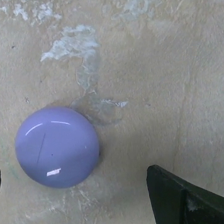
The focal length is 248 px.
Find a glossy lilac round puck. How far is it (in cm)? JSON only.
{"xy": [56, 146], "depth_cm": 13.5}
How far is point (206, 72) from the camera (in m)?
0.130
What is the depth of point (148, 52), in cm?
13.2
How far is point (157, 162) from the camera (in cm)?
15.0
